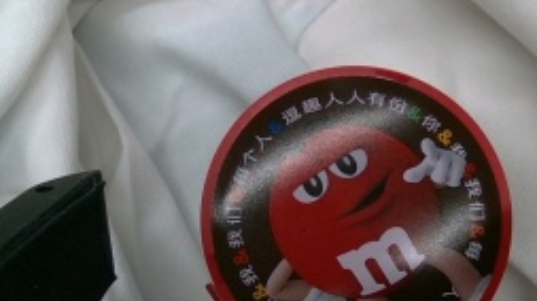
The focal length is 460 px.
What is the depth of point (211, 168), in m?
0.097
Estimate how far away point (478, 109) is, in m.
0.162
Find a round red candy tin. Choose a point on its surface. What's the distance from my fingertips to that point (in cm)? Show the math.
Where the fingertips would meet: pixel (344, 194), depth ≈ 11.2 cm
Round red candy tin: pixel (355, 213), depth ≈ 9.3 cm
Ahead = object depth - fingertip depth = 9.3 - 11.2 = -1.9 cm
Right of the fingertips ≈ 0.1 cm
Down from the fingertips ≈ 0.3 cm
Straight-line distance = sqrt(ahead^2 + right^2 + down^2) = sqrt((-1.9)^2 + 0.1^2 + 0.3^2) = 1.9 cm
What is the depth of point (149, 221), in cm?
16.9
